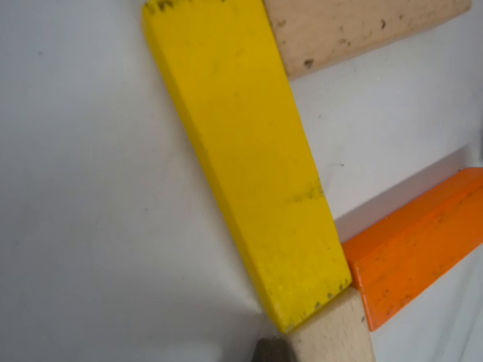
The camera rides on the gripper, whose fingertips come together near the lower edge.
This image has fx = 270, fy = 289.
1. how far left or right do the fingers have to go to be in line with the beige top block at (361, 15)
right: 2.7 cm
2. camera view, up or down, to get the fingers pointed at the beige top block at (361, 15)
up
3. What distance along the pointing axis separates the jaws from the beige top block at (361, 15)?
3.6 cm
